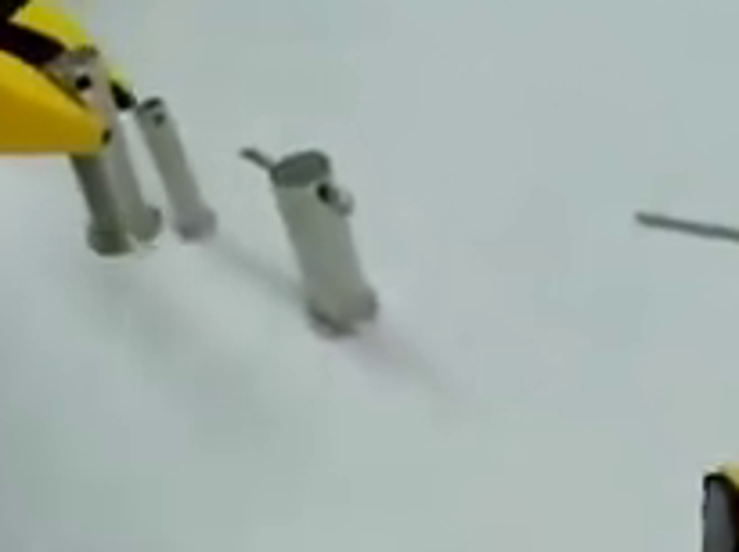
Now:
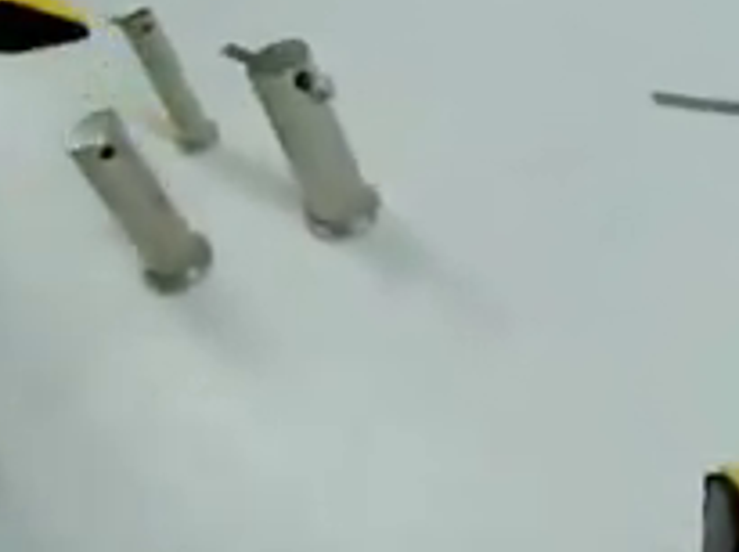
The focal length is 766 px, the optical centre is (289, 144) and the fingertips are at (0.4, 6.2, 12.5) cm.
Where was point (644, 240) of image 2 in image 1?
[625, 351]
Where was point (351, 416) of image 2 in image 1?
[349, 501]
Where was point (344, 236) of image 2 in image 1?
[343, 334]
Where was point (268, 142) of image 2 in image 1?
[278, 241]
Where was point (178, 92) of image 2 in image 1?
[179, 177]
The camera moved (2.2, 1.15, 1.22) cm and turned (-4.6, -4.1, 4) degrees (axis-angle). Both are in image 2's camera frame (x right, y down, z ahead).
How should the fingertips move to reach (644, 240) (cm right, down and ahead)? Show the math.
Same point in image 1: (625, 351)
Lens distortion: too large to triangulate
Depth ≈ 19.9 cm
Right of the camera ≈ 10.0 cm
Down from the camera ≈ 2.7 cm
Offset = (right, down, depth) − fingertips = (10.0, 2.7, 19.9) − (0.4, 6.2, 12.5) = (9.6, -3.5, 7.4) cm
Would the fingertips close on that exact spot? no
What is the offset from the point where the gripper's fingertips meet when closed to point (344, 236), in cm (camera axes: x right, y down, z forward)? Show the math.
Same point in image 1: (343, 334)
Lens distortion: small
Corrected for the turn = (343, 334) rotated by (4.6, 4.1, -4) degrees = (408, 265)
Shift in x = 408 − 344 = 64 px
Pixels from centre = 408 − 289 = 119 px
Depth = (focal length × move right − pixels from centre × move ahead) / shift = (766 × 2.2 − 119 × 1.22) / 64 = (1685.2 − 145.18) / 64 = 1540.02 / 64 = 24.1 cm
Right of the camera = (x − centre x) × depth / focal length = (344 − 289) × 24.1 / 766 = 1.7 cm
Down from the camera = (y − centre y) × depth / focal length = (236 − 144) × 24.1 / 766 = 2.9 cm
Offset = (right, down, depth) − fingertips = (1.7, 2.9, 24.1) − (0.4, 6.2, 12.5) = (1.3, -3.3, 11.6) cm
Would the fingertips close on that exact spot? no
